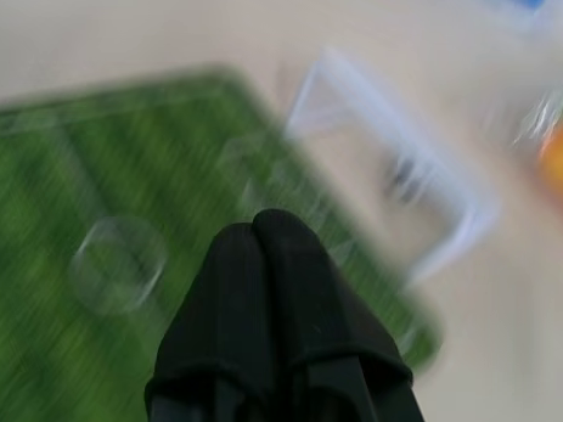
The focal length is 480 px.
Q1. Give me the depth of the goal near [388, 179]. Measure in cm. Reply in plain English.
A1. Depth: 27.8 cm.

Q2. Is pixel [27, 146] nearer to the point the photo was taken from than pixel [290, 268]? (yes/no)
A2. no

Q3. What's the distance from my viewpoint to pixel [217, 259]? Measure in cm. Reply in plain English.
A3. Maybe 7.6 cm.

